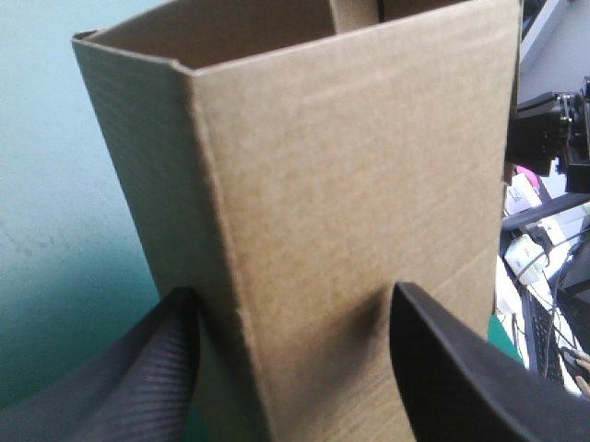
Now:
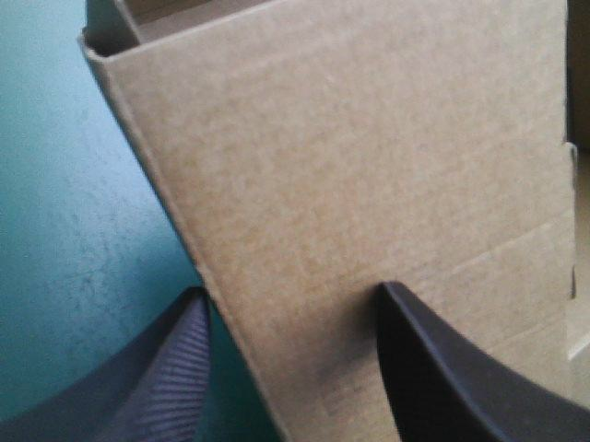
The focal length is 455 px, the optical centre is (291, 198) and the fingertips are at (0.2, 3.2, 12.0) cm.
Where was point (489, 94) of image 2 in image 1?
[468, 136]
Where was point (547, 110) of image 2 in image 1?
[495, 153]
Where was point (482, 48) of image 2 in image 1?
[469, 97]
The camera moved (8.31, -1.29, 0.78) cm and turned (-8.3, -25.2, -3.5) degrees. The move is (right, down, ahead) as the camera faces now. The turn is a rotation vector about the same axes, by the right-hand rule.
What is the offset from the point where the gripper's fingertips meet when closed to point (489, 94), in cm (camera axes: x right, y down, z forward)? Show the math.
Same point in image 1: (468, 136)
Lens distortion: small
Corrected for the turn = (468, 136) rotated by (8.3, 25.2, 3.5) degrees = (793, 53)
Shift in x = 793 - 489 = 304 px
Pixels from centre = 793 - 291 = 502 px
Depth = (focal length × move right - pixels from centre × move ahead) / shift = (455 × 8.31 - 502 × 0.78) / 304 = (3781.05 - 391.56) / 304 = 3389.49 / 304 = 11.1 cm
Right of the camera = (x - centre x) × depth / focal length = (489 - 291) × 11.1 / 455 = 4.8 cm
Down from the camera = (y - centre y) × depth / focal length = (94 - 198) × 11.1 / 455 = -2.5 cm
From the fingertips = (right, down, depth) - fingertips = (4.8, -2.5, 11.1) - (0.2, 3.2, 12.0) = (4.6, -5.7, -0.9) cm
If I closed now, would that point be between the fingertips? no
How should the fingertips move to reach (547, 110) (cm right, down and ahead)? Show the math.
Same point in image 1: (495, 153)
Lens distortion: small
Corrected for the turn = (495, 153) rotated by (8.3, 25.2, 3.5) degrees = (841, 77)
Shift in x = 841 - 547 = 294 px
Pixels from centre = 841 - 291 = 550 px
Depth = (focal length × move right - pixels from centre × move ahead) / shift = (455 × 8.31 - 550 × 0.78) / 294 = (3781.05 - 429) / 294 = 3352.05 / 294 = 11.4 cm
Right of the camera = (x - centre x) × depth / focal length = (547 - 291) × 11.4 / 455 = 6.4 cm
Down from the camera = (y - centre y) × depth / focal length = (110 - 198) × 11.4 / 455 = -2.2 cm
From the fingertips = (right, down, depth) - fingertips = (6.4, -2.2, 11.4) - (0.2, 3.2, 12.0) = (6.2, -5.4, -0.6) cm
If I closed now, would that point be between the fingertips? no
